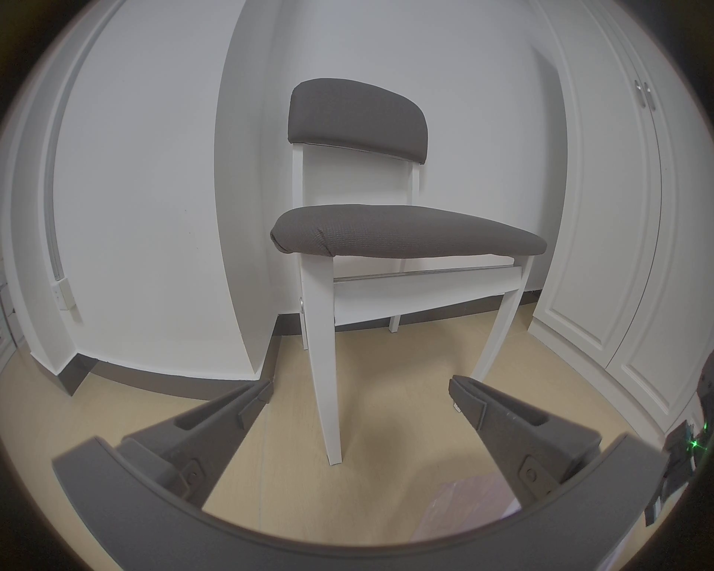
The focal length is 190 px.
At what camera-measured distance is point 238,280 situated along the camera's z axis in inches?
13.47

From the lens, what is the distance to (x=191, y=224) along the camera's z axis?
0.800 ft

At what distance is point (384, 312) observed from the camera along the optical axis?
0.583 feet

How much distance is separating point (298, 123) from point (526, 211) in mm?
1005

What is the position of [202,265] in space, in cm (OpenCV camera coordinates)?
(-26.3, -3.6, 27.4)

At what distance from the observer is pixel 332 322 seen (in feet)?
0.535

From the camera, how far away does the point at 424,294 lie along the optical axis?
18.8 centimetres

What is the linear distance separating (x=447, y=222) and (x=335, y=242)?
0.095 meters

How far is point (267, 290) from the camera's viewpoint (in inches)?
21.48

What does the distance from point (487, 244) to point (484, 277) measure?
0.079 m

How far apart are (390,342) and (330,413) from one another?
1.581ft

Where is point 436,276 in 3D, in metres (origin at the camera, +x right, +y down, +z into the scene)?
(0.082, -0.011, 0.188)

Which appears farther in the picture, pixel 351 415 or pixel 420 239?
pixel 351 415

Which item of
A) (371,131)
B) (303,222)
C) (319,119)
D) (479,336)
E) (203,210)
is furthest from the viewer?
(479,336)

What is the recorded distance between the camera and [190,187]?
221 millimetres

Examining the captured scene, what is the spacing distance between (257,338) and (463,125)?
915 mm

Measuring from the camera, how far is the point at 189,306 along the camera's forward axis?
0.294m

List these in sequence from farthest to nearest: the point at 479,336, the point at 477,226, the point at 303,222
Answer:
the point at 479,336
the point at 477,226
the point at 303,222

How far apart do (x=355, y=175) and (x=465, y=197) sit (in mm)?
408

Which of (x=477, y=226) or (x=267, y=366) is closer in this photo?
(x=477, y=226)

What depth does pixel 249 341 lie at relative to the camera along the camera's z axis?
37.9 cm

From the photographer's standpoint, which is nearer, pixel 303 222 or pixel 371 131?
pixel 303 222

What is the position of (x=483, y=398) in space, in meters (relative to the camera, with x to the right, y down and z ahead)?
(0.050, 0.044, 0.061)
